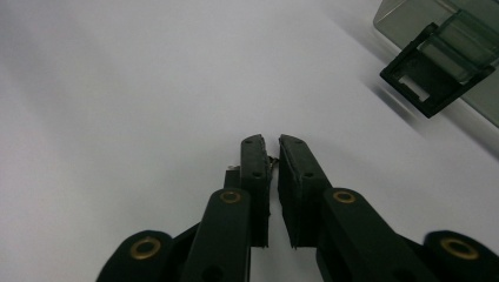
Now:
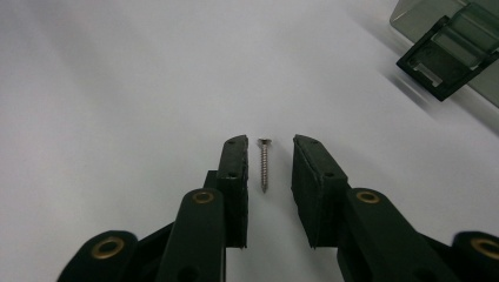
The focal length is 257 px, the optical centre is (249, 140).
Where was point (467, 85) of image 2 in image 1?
[459, 98]
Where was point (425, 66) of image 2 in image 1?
[411, 78]
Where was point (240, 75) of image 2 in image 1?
[209, 90]
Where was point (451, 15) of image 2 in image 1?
[439, 23]
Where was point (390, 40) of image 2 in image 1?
[374, 44]
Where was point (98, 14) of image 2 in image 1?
[51, 21]
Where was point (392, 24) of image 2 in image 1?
[376, 26]
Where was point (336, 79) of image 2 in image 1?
[314, 91]
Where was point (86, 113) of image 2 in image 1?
[42, 137]
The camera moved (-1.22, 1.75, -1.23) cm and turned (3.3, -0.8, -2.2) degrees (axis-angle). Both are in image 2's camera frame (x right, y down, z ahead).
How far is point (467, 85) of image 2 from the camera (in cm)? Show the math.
Same point in image 1: (459, 98)
Lens distortion: small
With the camera's turn undone = (459, 98) rotated by (-3.3, 0.8, 2.2) degrees = (465, 121)
Parallax in y = 121 - 85 = 36 px
Pixels from centre = 121 - 140 = -19 px
Depth = (focal length * move down - pixels from centre * move ahead) / parallax = (257 * 1.75 - (-19) * (-1.23)) / 36 = (449.75 - 23.37) / 36 = 426.38 / 36 = 11.8 cm
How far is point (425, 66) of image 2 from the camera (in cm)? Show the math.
Same point in image 1: (411, 78)
Lens distortion: small
With the camera's turn undone = (411, 78) rotated by (-3.3, 0.8, 2.2) degrees = (416, 99)
Parallax in y = 99 - 66 = 33 px
Pixels from centre = 99 - 140 = -41 px
Depth = (focal length * move down - pixels from centre * move ahead) / parallax = (257 * 1.75 - (-41) * (-1.23)) / 33 = (449.75 - 50.43) / 33 = 399.32 / 33 = 12.1 cm
